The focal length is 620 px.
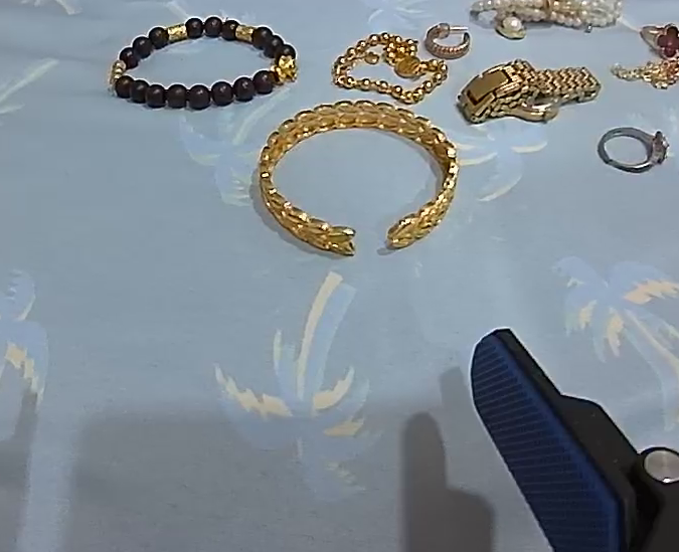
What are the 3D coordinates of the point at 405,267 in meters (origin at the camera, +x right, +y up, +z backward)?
(0.018, 0.002, -0.168)

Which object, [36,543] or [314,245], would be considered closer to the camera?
[36,543]

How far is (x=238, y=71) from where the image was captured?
8.65 inches

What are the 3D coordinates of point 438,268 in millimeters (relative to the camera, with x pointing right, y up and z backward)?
(27, 1, -168)

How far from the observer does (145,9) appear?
25.1 cm

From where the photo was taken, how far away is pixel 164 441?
13.9 cm

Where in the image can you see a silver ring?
(632, 149)

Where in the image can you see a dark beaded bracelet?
(206, 63)

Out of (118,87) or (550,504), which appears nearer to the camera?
(550,504)

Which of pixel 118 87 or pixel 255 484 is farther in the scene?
pixel 118 87

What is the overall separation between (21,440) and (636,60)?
0.830ft

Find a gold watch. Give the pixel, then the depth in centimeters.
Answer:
(521, 92), 19.6 centimeters

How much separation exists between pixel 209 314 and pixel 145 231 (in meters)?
0.036

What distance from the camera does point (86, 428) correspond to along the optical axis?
139mm

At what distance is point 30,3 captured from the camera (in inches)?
10.24

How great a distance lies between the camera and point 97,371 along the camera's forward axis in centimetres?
14.8

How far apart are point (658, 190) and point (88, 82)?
212 millimetres

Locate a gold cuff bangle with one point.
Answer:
(357,189)

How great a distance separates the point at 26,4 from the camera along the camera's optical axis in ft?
0.854

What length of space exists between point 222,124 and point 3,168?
0.262ft

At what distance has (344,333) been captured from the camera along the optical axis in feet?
0.514
